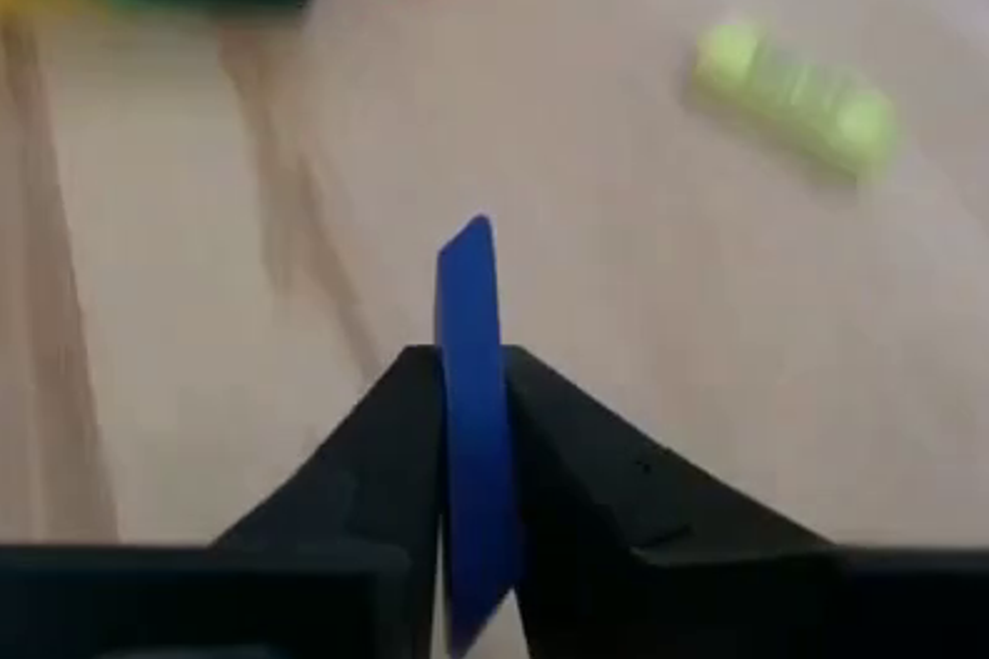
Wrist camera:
**Approaching the small blue eraser near (480,517) to sweep it over to the yellow eraser near (817,106): come at it from the right or left, in camera terms?**
left

**Does nudging the yellow eraser near (817,106) on its right side, as the camera sees it, move it closer or farther, relative to the small blue eraser near (480,517)?**
closer

**If the camera faces along -z, as in OpenGL, which would have the larger z coordinate, the small blue eraser near (480,517) or the yellow eraser near (817,106)?**
the small blue eraser

**In a nearest-first ordering of the small blue eraser near (480,517) and the yellow eraser near (817,106) by distance from the camera, would placing the yellow eraser near (817,106) first be correct or wrong?**
wrong

**With scissors working up from the picture's bottom, which of the yellow eraser near (817,106) or the small blue eraser near (480,517) do they reach first?**
the small blue eraser

